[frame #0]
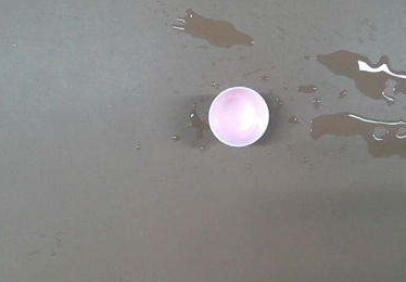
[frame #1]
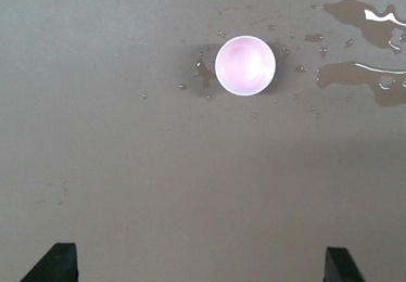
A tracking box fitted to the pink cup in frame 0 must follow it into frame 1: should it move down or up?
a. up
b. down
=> a
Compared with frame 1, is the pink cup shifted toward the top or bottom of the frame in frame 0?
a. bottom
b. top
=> a
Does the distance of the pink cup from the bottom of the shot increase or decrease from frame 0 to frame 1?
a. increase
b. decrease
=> a
